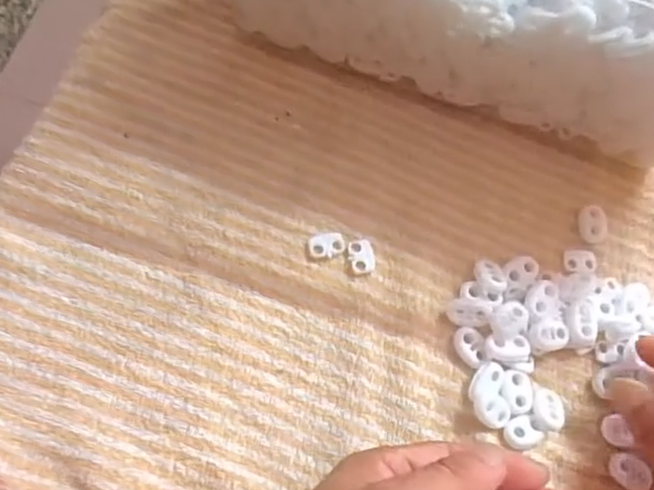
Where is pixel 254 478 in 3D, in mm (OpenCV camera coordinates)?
(-33, 107, 297)

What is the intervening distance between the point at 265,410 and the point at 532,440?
128mm

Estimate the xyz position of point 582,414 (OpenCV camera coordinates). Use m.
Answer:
(0.130, 0.086, 0.330)

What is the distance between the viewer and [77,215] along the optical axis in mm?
325

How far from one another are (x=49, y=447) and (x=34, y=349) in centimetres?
4.6

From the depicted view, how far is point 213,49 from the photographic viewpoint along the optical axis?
0.37 meters

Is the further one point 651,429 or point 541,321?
point 541,321

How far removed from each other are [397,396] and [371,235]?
0.08 meters

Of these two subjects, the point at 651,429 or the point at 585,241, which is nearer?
the point at 651,429

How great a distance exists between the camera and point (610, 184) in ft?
1.24

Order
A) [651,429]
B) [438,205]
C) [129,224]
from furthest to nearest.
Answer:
[438,205], [129,224], [651,429]

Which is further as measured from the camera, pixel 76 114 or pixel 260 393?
pixel 76 114

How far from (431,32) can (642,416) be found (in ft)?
0.66

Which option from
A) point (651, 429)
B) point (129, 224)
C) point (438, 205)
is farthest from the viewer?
point (438, 205)

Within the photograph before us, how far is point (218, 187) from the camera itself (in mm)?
341

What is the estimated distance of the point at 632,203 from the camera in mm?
374

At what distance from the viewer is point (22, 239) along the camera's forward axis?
317 mm

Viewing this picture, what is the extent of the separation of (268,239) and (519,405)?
0.15 meters

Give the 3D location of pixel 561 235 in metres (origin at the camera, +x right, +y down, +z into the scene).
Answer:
(0.129, -0.005, 0.359)

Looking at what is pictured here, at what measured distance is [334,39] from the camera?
34.1 centimetres

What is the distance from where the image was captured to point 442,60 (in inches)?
12.84

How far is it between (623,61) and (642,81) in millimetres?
20

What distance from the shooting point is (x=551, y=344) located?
0.33 metres
